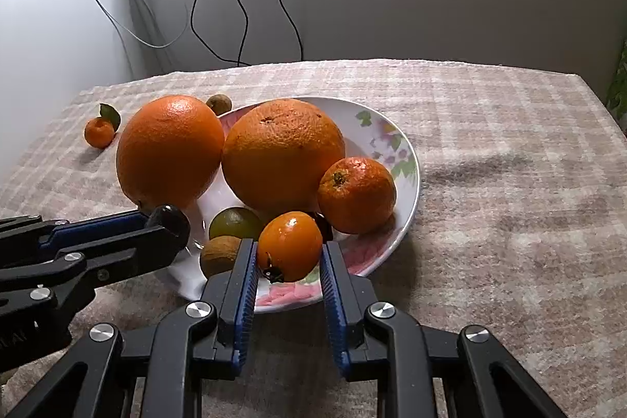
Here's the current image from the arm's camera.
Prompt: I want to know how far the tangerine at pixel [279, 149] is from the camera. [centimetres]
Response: 16.7 cm.

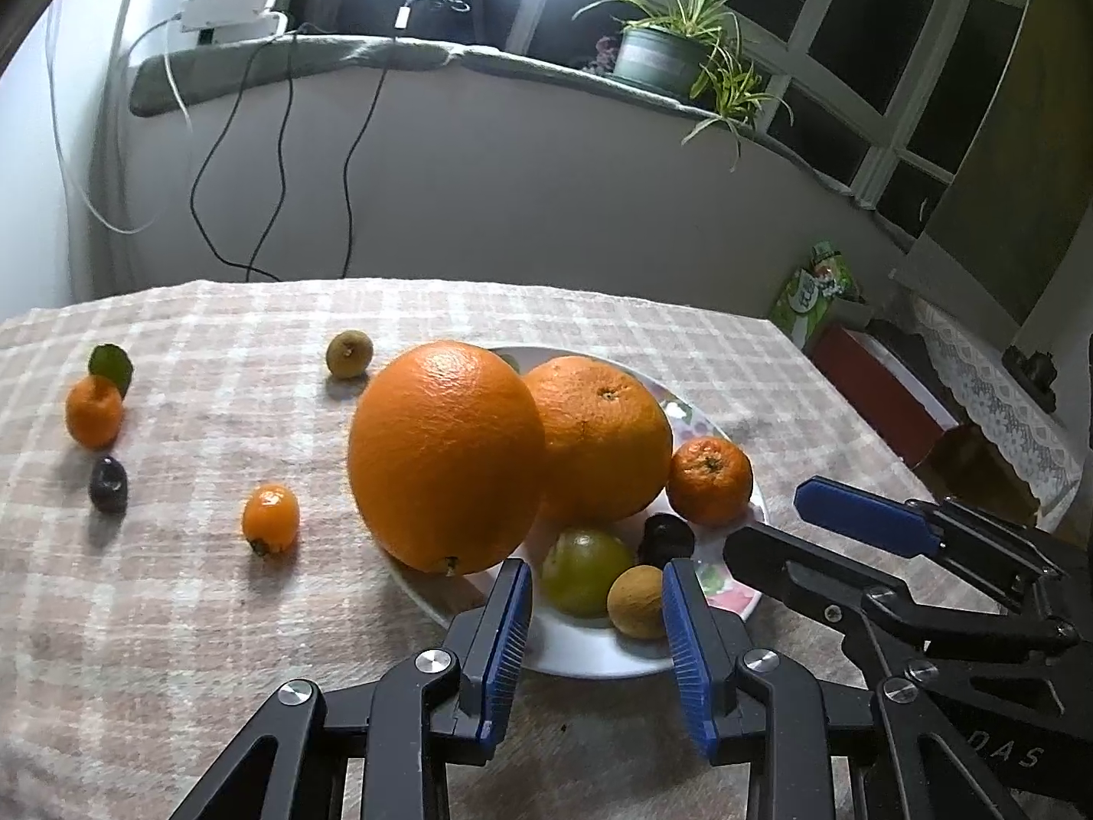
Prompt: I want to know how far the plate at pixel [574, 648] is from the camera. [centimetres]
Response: 14.3 cm.

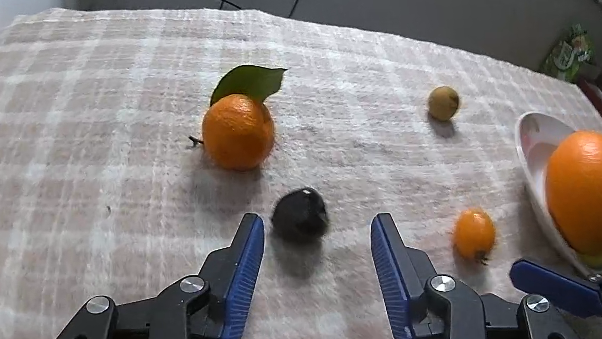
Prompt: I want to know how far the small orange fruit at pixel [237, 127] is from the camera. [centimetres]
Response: 14.6 cm.

